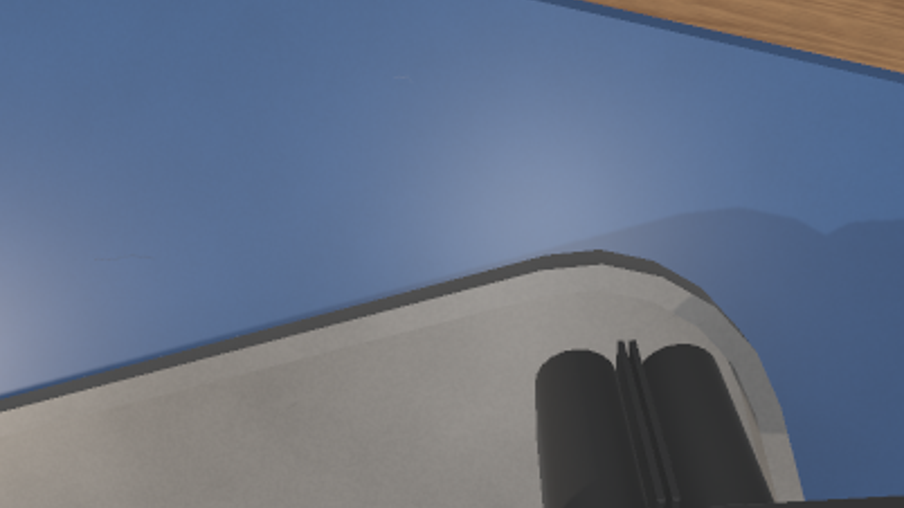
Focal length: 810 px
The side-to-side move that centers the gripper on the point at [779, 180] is 30 millimeters to the right.
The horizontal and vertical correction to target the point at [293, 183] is 54 millimeters to the left and 17 millimeters up.
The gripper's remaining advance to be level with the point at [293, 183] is 40 millimeters.
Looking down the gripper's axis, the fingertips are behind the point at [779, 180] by 31 millimeters.
